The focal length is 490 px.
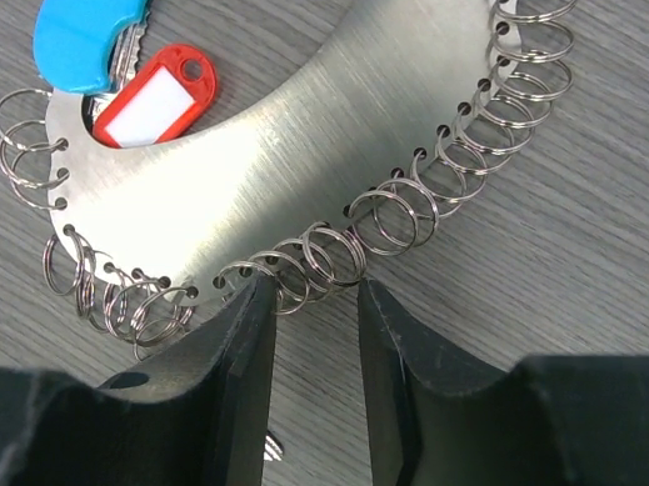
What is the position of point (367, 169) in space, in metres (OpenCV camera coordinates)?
(0.013, -0.023, 0.154)

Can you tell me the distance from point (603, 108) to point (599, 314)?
6.5cm

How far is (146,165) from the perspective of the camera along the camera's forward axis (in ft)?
0.52

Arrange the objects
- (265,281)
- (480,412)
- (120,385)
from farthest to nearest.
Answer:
(265,281)
(120,385)
(480,412)

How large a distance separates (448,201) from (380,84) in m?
0.04

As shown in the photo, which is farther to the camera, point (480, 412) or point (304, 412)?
point (304, 412)

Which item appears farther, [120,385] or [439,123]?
[439,123]

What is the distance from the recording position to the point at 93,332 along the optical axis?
0.551 feet

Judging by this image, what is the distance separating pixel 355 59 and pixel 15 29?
0.12m

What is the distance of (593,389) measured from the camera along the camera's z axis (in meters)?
0.03

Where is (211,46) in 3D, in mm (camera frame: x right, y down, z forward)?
(-37, -64, 158)

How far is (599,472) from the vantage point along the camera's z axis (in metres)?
0.03

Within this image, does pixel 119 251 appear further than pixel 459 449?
Yes

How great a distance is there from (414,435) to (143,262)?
0.12m

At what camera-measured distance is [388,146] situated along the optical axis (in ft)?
0.50

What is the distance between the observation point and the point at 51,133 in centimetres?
15.9

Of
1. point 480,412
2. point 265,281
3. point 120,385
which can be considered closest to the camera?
point 480,412

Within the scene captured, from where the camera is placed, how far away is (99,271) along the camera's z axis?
163mm

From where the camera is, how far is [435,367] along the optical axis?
0.272 ft

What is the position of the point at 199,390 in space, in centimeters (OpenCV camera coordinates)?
(-1.7, 2.0, 6.6)

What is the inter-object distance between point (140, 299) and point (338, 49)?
4.07 inches

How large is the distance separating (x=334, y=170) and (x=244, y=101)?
37 millimetres

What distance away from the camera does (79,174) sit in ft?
0.53
